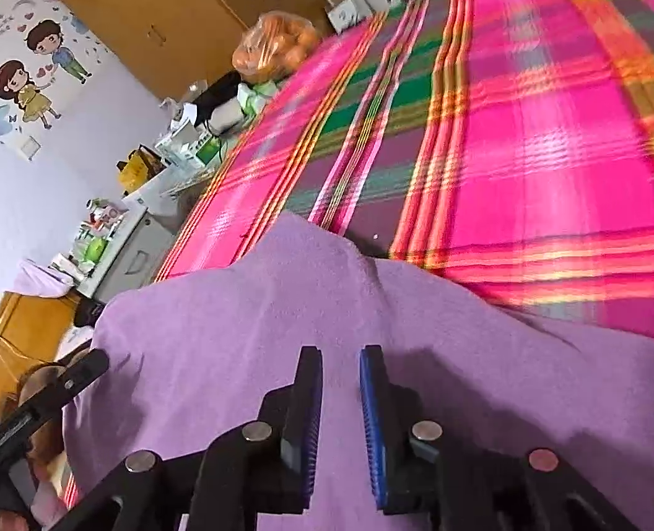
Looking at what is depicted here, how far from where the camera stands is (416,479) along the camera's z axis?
0.222ft

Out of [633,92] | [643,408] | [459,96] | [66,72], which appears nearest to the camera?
[643,408]

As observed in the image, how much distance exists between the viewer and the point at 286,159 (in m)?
0.318

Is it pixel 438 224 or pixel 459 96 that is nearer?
pixel 438 224

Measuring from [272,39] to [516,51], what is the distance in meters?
0.998

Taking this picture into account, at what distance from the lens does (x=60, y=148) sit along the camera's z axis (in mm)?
1382

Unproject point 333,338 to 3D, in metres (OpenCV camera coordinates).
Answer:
(0.003, 0.029, 0.151)

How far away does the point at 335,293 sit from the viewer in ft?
0.534

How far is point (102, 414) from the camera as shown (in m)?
0.231

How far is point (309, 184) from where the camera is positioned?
26.5 cm

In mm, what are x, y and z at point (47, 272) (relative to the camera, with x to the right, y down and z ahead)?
(-1121, 34, 1222)

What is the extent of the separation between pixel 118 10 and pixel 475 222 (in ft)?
6.039

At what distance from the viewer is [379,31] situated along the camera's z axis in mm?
412

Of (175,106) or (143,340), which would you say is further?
(175,106)

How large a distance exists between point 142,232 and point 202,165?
45.1cm

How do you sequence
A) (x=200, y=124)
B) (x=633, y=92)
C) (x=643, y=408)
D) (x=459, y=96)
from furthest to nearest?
(x=200, y=124) > (x=459, y=96) > (x=633, y=92) > (x=643, y=408)

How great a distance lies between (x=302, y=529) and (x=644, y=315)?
134 millimetres

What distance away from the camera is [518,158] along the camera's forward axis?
15.5 centimetres

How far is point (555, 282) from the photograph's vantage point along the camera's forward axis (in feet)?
0.374

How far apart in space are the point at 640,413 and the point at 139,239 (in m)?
1.439

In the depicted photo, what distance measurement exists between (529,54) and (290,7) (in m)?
1.489

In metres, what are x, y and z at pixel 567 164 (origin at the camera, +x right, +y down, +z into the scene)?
(0.103, -0.043, 0.135)

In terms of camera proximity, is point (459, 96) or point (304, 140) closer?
point (459, 96)
